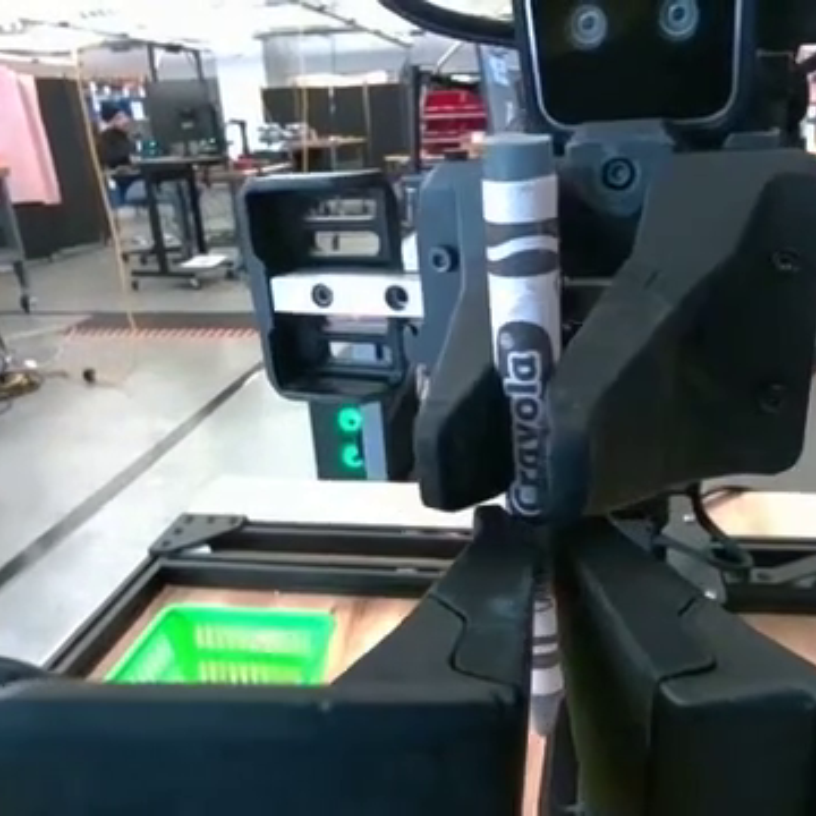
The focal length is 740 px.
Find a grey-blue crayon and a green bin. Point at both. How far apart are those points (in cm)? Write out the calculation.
Grey-blue crayon: pixel (522, 182), depth ~ 8.3 cm
Green bin: pixel (209, 644), depth ~ 46.1 cm
Difference across the image ~ 24.5 cm
Depth difference = 46.1 - 8.3 = 37.8 cm
Straight-line distance = sqrt(difference across the image**2 + depth difference**2) = sqrt(24.5**2 + 37.8**2) = 45.0 cm
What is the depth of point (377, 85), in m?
4.953
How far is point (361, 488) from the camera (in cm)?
70.6
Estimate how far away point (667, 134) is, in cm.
15.9
